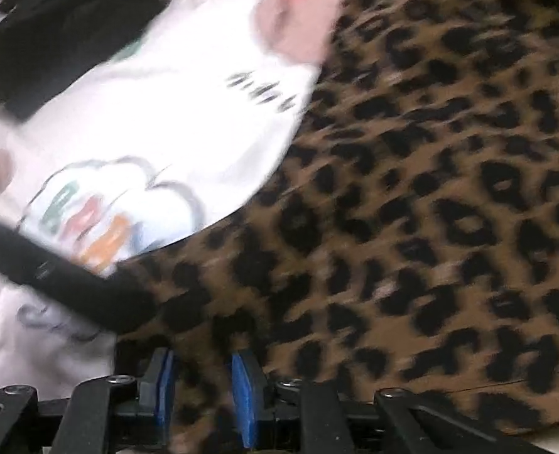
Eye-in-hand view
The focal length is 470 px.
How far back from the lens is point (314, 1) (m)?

0.356 m.

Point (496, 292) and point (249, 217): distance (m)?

0.113 m.

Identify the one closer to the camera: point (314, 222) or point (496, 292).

Point (496, 292).

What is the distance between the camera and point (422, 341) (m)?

0.171 m.

